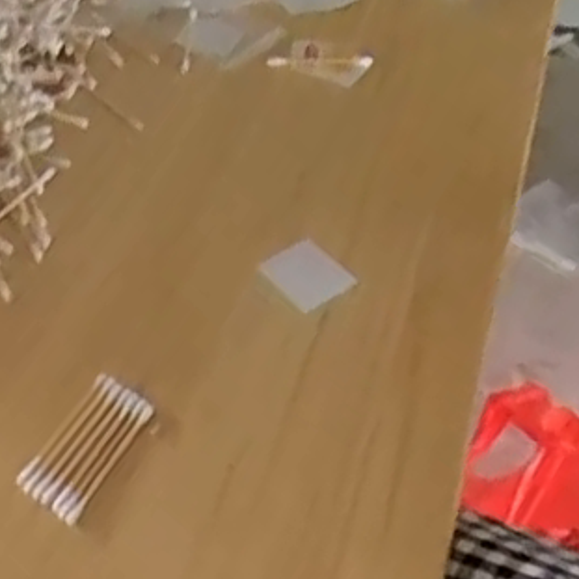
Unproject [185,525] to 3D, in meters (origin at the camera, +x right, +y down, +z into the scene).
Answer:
(-0.048, 0.106, 0.515)

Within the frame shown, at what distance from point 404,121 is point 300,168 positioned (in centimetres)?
11.5

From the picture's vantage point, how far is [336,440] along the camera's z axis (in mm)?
542

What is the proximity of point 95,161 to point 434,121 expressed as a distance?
25.8cm

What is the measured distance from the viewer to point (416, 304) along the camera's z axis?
580mm

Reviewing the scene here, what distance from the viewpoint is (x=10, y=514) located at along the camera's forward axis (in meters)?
0.50

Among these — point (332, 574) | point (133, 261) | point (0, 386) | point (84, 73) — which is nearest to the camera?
point (332, 574)

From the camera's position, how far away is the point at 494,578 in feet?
1.70

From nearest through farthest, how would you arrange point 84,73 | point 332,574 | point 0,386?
point 332,574 < point 0,386 < point 84,73

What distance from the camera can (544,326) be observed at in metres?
1.02

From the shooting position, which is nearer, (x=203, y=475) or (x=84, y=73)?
(x=203, y=475)

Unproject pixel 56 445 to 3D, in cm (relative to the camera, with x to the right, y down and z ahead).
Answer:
(-10.9, 7.3, 52.4)

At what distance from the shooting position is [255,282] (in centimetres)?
63.6

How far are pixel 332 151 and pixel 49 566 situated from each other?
0.36m

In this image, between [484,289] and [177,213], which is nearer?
[484,289]

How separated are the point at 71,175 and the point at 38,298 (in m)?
0.11

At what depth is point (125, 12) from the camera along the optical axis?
32.13 inches

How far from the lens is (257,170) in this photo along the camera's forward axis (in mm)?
711

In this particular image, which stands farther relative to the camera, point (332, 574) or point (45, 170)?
point (45, 170)

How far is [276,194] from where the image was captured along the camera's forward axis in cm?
70.3

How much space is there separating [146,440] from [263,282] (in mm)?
128

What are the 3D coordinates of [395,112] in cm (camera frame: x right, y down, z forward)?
(7.6, -12.7, 80.5)
